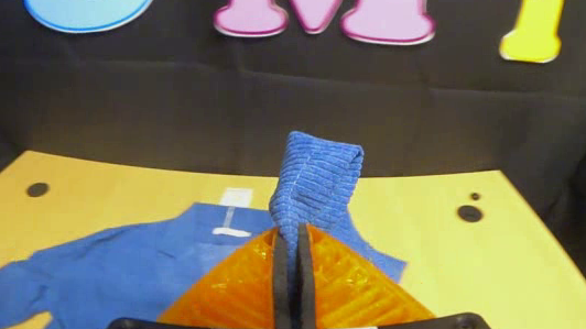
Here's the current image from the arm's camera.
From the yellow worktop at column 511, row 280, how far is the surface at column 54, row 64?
36.1 inches

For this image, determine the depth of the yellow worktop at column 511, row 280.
17.7 inches

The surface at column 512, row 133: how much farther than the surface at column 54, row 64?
4.6 inches

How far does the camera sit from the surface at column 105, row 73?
22.4 inches

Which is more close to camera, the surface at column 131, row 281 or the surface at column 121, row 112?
the surface at column 131, row 281

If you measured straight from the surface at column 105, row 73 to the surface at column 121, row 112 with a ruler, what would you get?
3.8 inches

